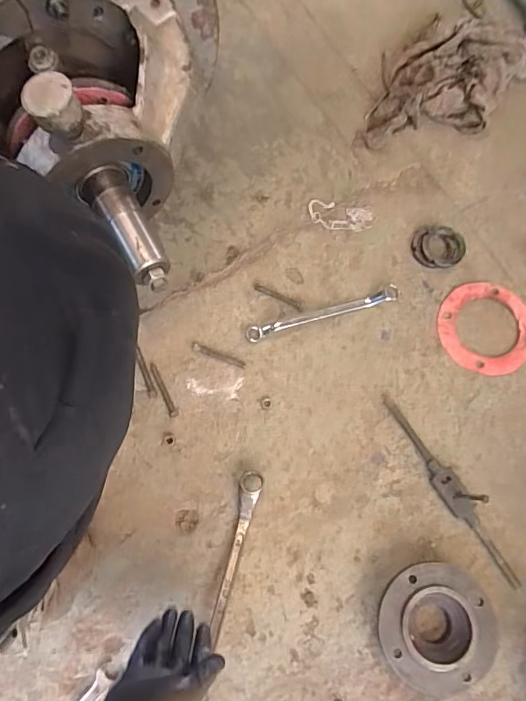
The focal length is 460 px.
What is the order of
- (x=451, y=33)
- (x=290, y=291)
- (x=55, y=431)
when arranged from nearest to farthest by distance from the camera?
1. (x=55, y=431)
2. (x=290, y=291)
3. (x=451, y=33)

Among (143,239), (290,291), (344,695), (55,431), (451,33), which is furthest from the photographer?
(451,33)

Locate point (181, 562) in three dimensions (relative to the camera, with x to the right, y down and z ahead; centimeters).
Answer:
(-11.3, 29.6, 62.9)

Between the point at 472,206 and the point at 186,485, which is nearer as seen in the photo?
the point at 186,485

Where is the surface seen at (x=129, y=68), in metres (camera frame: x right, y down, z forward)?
(-0.156, -0.328, 0.552)

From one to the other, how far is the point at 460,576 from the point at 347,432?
0.786 feet

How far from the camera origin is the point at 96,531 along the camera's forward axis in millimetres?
637

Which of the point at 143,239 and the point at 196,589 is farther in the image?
the point at 196,589

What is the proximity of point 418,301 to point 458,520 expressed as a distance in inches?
13.29

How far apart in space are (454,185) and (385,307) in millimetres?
267

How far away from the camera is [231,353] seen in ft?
2.341

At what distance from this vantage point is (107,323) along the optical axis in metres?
0.283

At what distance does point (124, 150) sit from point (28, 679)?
66.2 cm

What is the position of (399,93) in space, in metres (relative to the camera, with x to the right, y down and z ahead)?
(0.230, -0.433, 0.807)

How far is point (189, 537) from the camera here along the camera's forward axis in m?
0.641

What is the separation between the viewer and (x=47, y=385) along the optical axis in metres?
0.261

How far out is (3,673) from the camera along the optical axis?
0.582 metres

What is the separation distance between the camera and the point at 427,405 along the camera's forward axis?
70.9 cm

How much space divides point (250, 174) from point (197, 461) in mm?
484

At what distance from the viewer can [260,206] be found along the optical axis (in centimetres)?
78.7

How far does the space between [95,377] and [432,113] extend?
80.1cm

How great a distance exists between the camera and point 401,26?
892mm

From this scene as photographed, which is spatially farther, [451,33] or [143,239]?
[451,33]
